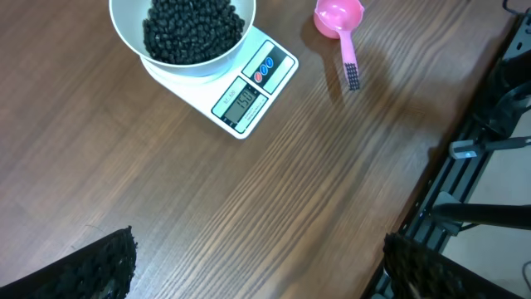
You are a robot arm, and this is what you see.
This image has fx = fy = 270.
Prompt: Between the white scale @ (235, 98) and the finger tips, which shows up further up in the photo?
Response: The white scale @ (235, 98)

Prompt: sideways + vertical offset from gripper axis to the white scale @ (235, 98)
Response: Left: 44 mm, down: 29 mm

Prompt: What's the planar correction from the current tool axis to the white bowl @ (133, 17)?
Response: Left: 168 mm, up: 75 mm

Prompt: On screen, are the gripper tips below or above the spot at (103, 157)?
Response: Below

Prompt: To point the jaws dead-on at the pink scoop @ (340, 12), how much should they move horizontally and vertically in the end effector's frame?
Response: Right: 113 mm, up: 81 mm

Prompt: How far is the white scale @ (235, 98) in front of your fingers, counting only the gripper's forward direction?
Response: 303 mm

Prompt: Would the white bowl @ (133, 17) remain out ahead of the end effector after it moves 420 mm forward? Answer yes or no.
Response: No

